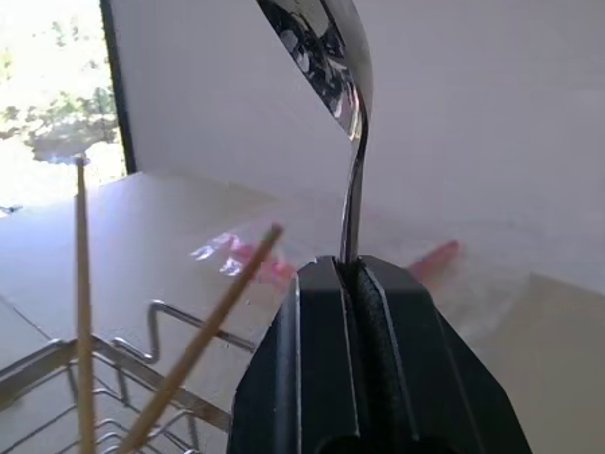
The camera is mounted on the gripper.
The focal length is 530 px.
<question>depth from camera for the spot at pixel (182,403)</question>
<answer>0.201 m</answer>
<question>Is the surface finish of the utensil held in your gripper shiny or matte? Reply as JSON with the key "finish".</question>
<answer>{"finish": "shiny"}</answer>
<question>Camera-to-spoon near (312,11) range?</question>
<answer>0.106 m</answer>
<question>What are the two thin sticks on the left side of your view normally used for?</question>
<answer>Picking up food to eat</answer>
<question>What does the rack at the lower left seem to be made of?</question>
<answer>The rack seems to be made of metal wire.</answer>
